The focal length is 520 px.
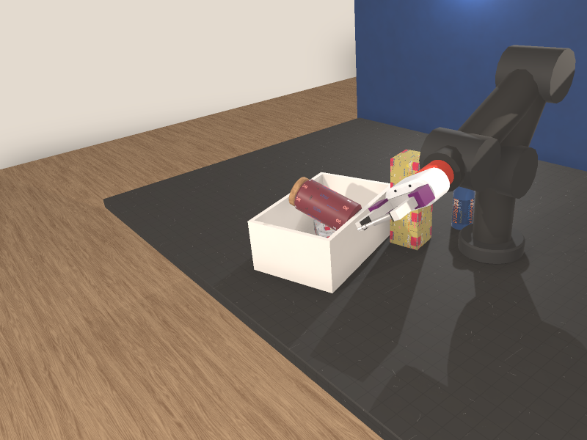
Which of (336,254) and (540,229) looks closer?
(336,254)

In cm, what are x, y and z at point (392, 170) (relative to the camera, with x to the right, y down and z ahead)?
(21.5, -10.7, 113.0)

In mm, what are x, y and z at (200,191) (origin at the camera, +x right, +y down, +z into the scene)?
(-281, -85, 1581)

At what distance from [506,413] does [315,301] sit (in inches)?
15.79

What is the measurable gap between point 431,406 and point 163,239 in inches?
31.42

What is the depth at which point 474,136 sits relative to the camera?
965mm

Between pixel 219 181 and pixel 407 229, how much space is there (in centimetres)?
69.6

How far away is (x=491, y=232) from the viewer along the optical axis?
1.092 m

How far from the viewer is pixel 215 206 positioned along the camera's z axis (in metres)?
1.477

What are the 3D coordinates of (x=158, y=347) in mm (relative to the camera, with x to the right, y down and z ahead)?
(-609, 573, 2355)

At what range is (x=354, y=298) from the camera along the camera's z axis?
40.60 inches

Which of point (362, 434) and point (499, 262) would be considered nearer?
point (499, 262)

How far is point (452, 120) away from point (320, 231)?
0.832 m

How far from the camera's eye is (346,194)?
1.293m

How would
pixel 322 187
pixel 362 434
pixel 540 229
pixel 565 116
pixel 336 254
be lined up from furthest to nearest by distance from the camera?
pixel 362 434 > pixel 565 116 > pixel 540 229 > pixel 322 187 > pixel 336 254

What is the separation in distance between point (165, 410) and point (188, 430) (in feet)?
0.485

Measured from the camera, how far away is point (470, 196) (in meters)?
1.202

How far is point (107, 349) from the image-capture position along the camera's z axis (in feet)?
7.774

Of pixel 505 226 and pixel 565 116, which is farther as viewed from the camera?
pixel 565 116

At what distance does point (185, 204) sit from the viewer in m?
1.503

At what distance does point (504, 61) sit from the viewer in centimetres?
104.8

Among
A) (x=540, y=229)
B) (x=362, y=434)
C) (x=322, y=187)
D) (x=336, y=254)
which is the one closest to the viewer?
(x=336, y=254)

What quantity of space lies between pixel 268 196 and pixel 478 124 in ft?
2.233
